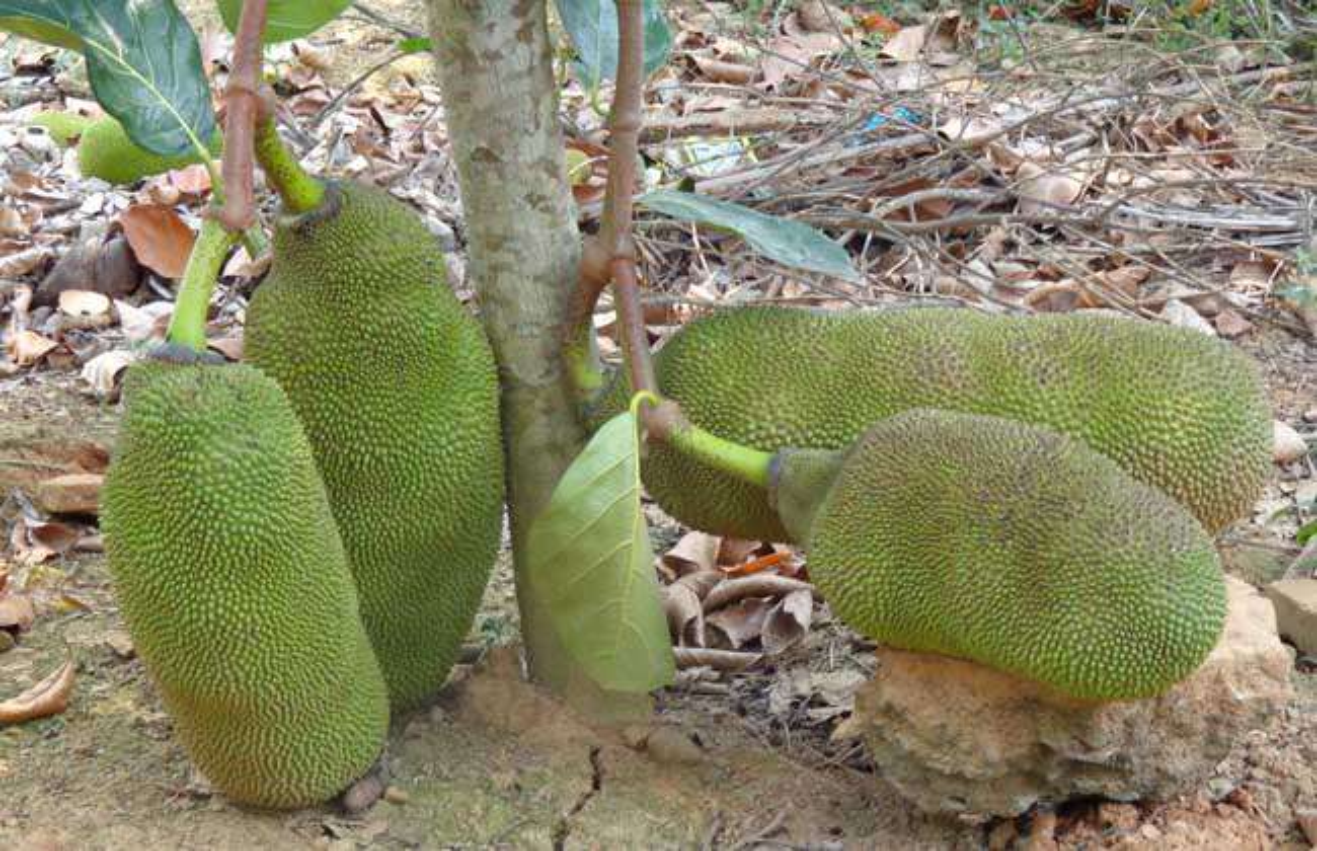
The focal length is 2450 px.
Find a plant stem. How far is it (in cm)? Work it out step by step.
Pixel: (199, 284)
Edge pixels: (183, 345), (217, 219)
Size in the image = √((217 − 183)² + (345 − 219)²) = 131 px
True size ≈ 8.1 cm
Depth = focal length × true size ÷ size in the image = 2450 × 8.1 ÷ 131 = 151.5 cm
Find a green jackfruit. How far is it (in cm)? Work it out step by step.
Pixel: (957, 367)
Edge pixels: (610, 392), (1267, 410)
Size in the image = √((1267 − 610)² + (410 − 392)²) = 657 px
True size ≈ 44.2 cm
Depth = focal length × true size ÷ size in the image = 2450 × 44.2 ÷ 657 = 164.8 cm
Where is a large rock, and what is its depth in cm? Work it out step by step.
Pixel: (1062, 736)
Edge pixels: (872, 752), (1289, 695)
Size in the image = √((1289 − 872)² + (752 − 695)²) = 421 px
True size ≈ 27.3 cm
Depth = focal length × true size ÷ size in the image = 2450 × 27.3 ÷ 421 = 158.9 cm
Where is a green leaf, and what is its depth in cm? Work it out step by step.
Pixel: (602, 566)
Edge pixels: (594, 434), (618, 689)
Size in the image = √((618 − 594)² + (689 − 434)²) = 256 px
True size ≈ 17.1 cm
Depth = focal length × true size ÷ size in the image = 2450 × 17.1 ÷ 256 = 163.7 cm
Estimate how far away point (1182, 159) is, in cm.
278.7
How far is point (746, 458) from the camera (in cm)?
164.8
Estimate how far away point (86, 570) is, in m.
2.04
